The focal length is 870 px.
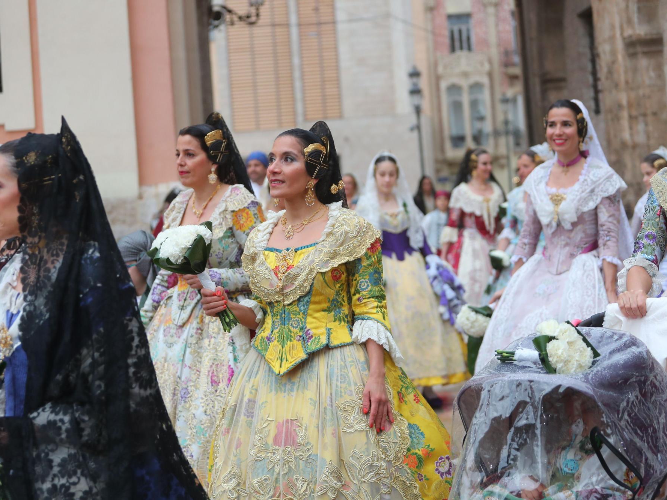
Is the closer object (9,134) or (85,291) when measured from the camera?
(85,291)

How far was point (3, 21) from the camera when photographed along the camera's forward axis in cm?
996

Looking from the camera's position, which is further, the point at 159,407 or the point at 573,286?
the point at 573,286

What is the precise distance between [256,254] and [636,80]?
8697 millimetres

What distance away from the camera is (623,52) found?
11.2m

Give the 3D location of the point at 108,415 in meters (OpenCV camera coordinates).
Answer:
(-0.67, 0.49, 2.59)

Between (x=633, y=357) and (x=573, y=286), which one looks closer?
(x=633, y=357)

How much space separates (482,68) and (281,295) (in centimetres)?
4038

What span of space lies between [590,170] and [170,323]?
2.74 meters

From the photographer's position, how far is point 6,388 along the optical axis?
266cm

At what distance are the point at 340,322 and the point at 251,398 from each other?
51 centimetres

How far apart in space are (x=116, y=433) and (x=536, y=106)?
1585 cm

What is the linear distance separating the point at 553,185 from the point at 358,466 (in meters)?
2.75

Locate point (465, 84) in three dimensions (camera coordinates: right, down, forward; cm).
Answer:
(646, -813, 4279)

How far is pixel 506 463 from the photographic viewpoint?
9.63ft

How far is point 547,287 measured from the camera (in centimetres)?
546

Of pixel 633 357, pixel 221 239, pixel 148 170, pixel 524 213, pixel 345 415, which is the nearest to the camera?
pixel 633 357

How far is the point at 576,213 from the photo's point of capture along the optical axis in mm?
5388

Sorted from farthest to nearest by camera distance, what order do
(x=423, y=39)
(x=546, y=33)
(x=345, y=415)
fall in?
1. (x=423, y=39)
2. (x=546, y=33)
3. (x=345, y=415)

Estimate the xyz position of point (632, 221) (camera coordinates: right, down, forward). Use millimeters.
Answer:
(2914, -274, 8531)

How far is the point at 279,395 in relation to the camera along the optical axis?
12.3 ft

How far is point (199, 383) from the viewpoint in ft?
16.1

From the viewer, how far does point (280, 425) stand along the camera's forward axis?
3.66m
